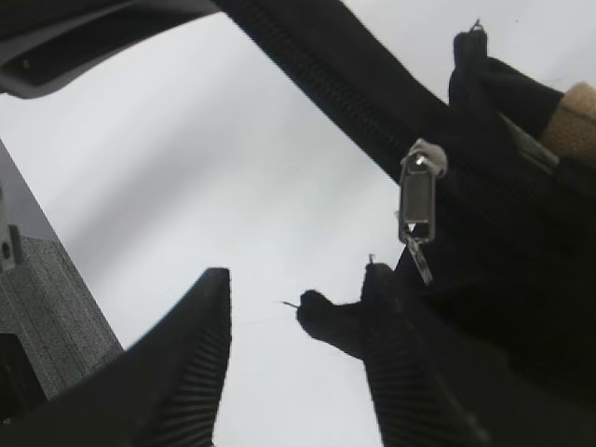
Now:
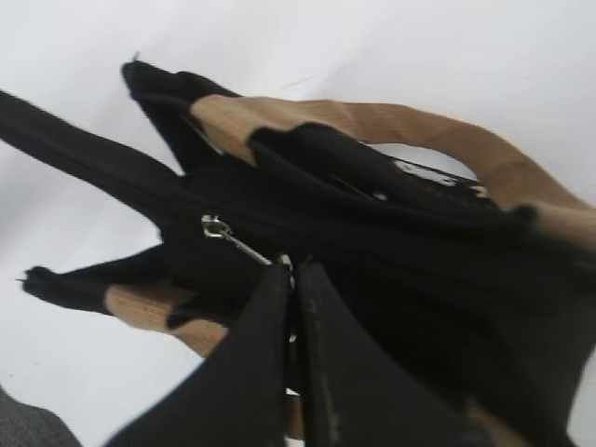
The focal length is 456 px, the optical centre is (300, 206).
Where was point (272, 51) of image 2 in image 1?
hidden
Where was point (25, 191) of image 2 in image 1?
[184, 176]
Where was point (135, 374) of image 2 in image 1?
[287, 389]
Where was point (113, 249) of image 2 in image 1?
[272, 249]
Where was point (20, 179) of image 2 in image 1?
[181, 163]
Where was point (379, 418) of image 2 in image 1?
on the gripper
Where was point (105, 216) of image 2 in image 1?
[267, 213]
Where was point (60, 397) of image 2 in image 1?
hidden
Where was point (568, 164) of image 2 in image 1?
out of view
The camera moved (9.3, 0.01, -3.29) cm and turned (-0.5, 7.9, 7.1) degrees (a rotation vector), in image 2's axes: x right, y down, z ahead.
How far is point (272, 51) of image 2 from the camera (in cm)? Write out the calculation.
Same point in image 1: hidden, so can't triangulate
Depth ~ 38.3 cm
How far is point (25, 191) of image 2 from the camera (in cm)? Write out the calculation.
Same point in image 1: (184, 176)
Lens distortion: small
Without the rotation = (184, 176) rotated by (0.5, -7.9, -7.1) degrees = (111, 190)
Shift in x = 111 - 25 = 86 px
Pixels from centre = 111 - 300 = -189 px
Depth = (focal length * move right - pixels from centre * move ahead) / shift = (456 * 9.3 - (-189) * (-3.29)) / 86 = (4240.8 - 621.81) / 86 = 3618.99 / 86 = 42.1 cm
